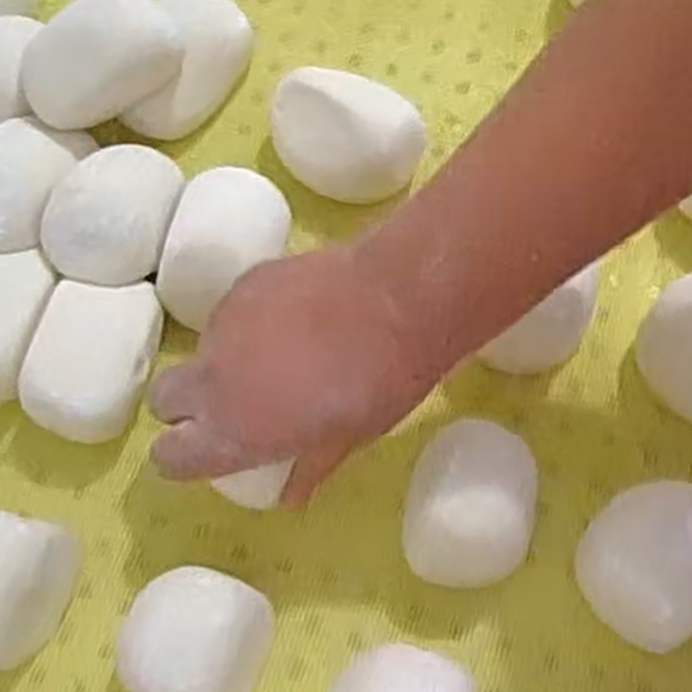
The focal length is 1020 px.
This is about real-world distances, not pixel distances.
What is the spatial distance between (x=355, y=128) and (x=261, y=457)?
17.6cm

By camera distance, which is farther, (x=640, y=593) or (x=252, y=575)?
(x=252, y=575)

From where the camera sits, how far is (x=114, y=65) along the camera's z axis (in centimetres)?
46.4

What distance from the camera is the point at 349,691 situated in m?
0.398

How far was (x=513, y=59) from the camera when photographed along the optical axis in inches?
21.21

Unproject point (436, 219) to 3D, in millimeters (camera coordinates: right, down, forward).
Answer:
(31, -43, 347)

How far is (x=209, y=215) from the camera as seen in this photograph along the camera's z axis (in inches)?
18.55

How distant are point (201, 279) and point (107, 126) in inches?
4.07

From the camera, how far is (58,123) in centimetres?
48.3

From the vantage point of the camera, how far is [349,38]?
0.549 meters

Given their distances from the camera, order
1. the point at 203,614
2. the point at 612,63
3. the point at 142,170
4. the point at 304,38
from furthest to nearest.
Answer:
the point at 304,38 → the point at 142,170 → the point at 203,614 → the point at 612,63

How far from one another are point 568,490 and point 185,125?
0.841 feet

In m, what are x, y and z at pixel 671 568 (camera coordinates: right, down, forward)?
(0.125, 0.085, 0.400)

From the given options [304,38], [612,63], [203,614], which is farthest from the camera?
[304,38]

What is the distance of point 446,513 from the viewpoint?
403 mm

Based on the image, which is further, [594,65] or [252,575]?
[252,575]

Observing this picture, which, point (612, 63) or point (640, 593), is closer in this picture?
point (612, 63)

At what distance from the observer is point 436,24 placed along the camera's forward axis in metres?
0.547

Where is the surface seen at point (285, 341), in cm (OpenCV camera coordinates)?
(-2.2, -0.2, 36.9)

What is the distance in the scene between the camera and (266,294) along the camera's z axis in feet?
1.254

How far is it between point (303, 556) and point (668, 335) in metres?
0.187

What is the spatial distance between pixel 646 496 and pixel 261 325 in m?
0.176

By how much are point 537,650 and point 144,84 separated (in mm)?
313
